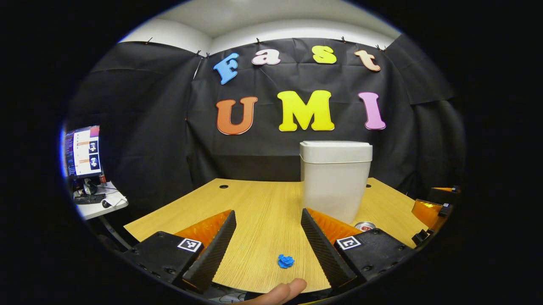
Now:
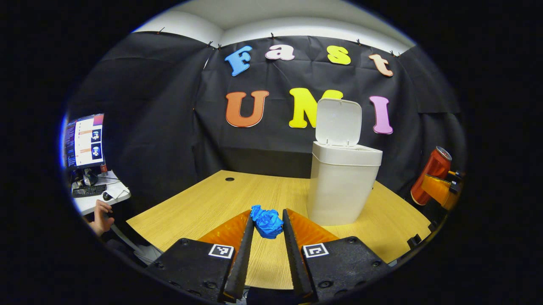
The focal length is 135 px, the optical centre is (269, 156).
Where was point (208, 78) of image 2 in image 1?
[198, 88]
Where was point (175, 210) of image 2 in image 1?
[169, 217]
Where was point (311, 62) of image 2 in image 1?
[297, 64]
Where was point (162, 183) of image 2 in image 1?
[159, 193]
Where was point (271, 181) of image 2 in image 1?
[265, 187]
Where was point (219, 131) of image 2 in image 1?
[211, 139]
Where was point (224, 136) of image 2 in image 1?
[216, 145]
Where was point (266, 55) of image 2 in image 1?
[253, 61]
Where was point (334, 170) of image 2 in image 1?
[322, 170]
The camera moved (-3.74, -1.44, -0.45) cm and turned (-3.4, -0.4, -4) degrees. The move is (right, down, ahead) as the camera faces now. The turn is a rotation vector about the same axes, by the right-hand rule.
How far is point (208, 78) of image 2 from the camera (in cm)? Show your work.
Same point in image 1: (198, 88)
Lens distortion: too large to triangulate
Depth ≈ 77.3 cm
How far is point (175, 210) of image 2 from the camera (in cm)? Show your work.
Same point in image 1: (169, 217)
Lens distortion: too large to triangulate
Depth ≈ 34.9 cm
